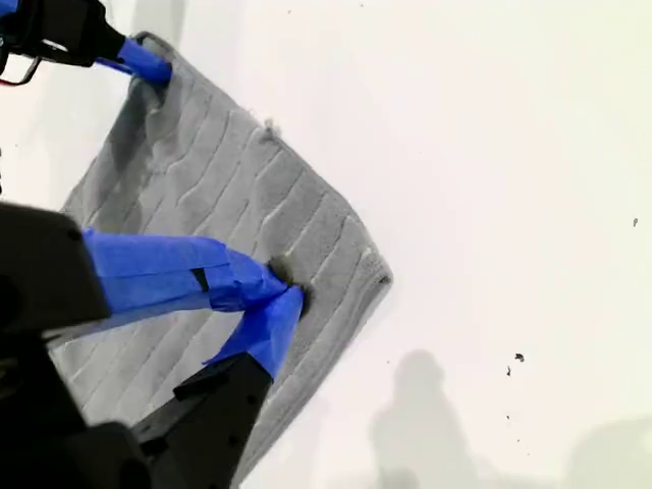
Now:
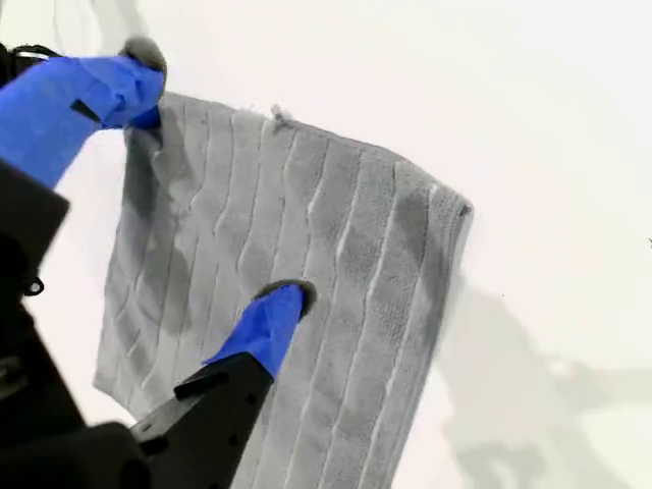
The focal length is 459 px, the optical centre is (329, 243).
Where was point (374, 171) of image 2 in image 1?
[328, 214]
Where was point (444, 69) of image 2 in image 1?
[415, 157]
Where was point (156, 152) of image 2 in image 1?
[154, 109]
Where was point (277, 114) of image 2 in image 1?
[269, 127]
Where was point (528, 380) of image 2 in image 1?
[381, 439]
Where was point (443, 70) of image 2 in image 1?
[414, 157]
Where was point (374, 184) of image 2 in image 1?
[325, 225]
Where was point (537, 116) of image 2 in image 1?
[469, 230]
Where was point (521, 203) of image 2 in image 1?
[430, 293]
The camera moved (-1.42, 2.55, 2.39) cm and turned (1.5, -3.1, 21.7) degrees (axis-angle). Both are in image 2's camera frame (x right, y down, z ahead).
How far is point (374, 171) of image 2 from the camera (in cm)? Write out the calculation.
Match in image 1: (328, 214)
Lens distortion: small
Without the rotation = (328, 214) rotated by (-1.5, 3.1, -21.7) degrees = (344, 224)
Parallax in y = 224 - 171 = 53 px
Pixels from centre = 224 - 243 = -19 px
Depth = (focal length * move down - pixels from centre * move ahead) / parallax = (459 * 2.55 - (-19) * 2.39) / 53 = (1170.45 - (-45.41)) / 53 = 1215.86 / 53 = 22.9 cm
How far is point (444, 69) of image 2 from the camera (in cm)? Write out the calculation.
Match in image 1: (415, 157)
Lens distortion: small
Without the rotation = (415, 157) rotated by (-1.5, 3.1, -21.7) degrees = (404, 138)
Parallax in y = 138 - 69 = 69 px
Pixels from centre = 138 - 243 = -105 px
Depth = (focal length * move down - pixels from centre * move ahead) / parallax = (459 * 2.55 - (-105) * 2.39) / 69 = (1170.45 - (-250.95)) / 69 = 1421.4 / 69 = 20.6 cm
